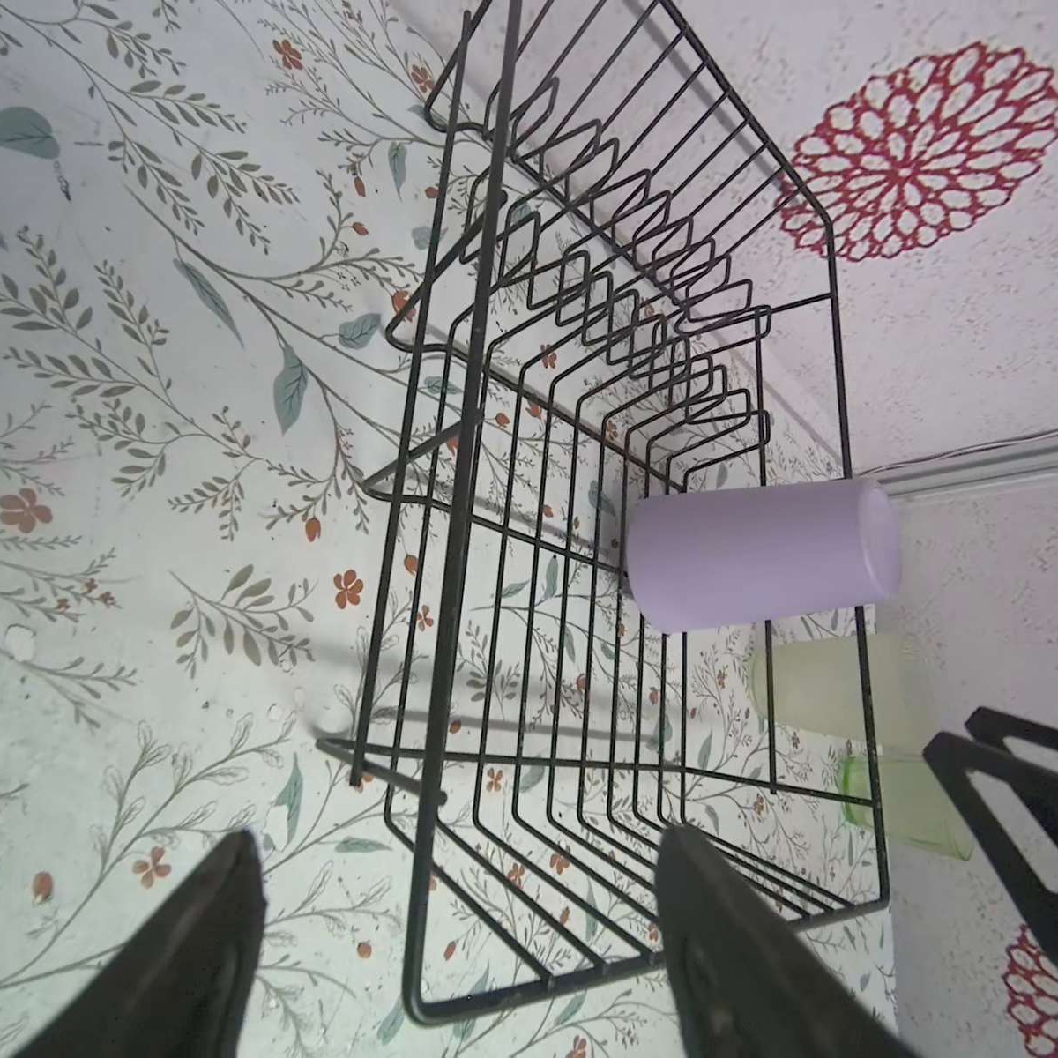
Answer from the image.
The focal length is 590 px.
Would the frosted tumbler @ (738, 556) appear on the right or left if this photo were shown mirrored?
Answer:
left
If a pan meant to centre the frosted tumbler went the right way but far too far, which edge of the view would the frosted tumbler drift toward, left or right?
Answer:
left
